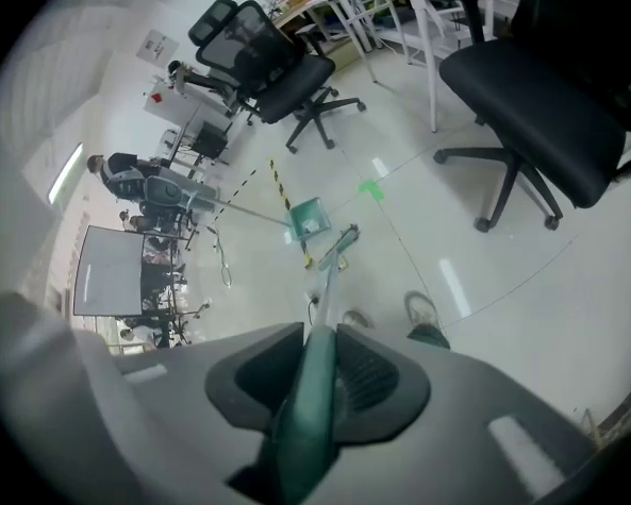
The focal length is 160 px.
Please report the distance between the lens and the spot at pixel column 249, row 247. About 56.1 in from the camera.
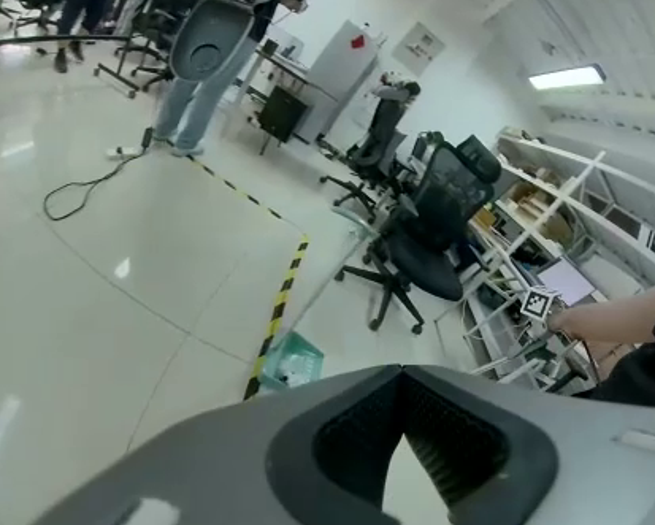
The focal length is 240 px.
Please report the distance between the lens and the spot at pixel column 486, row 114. About 105.4 in from the camera.
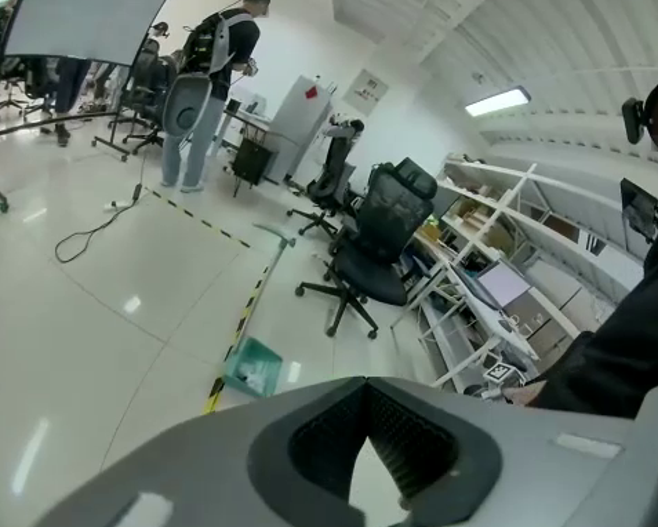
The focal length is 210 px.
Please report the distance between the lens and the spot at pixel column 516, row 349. About 29.5 in from the camera.
